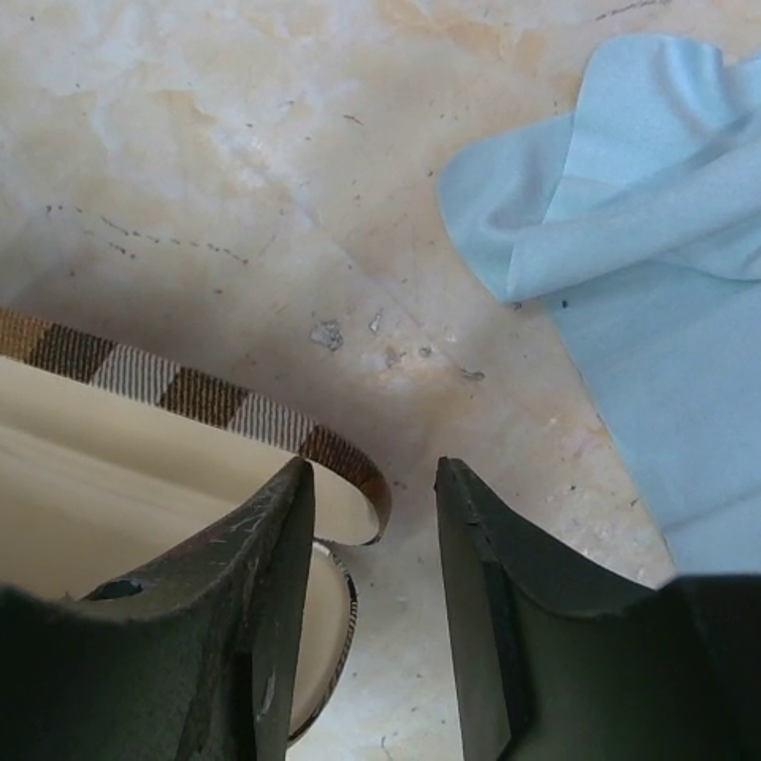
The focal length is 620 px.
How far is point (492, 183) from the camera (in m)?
0.169
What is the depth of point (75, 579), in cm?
19.5
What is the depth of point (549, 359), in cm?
17.1
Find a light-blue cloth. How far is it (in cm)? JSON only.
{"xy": [709, 210], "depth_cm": 14.4}
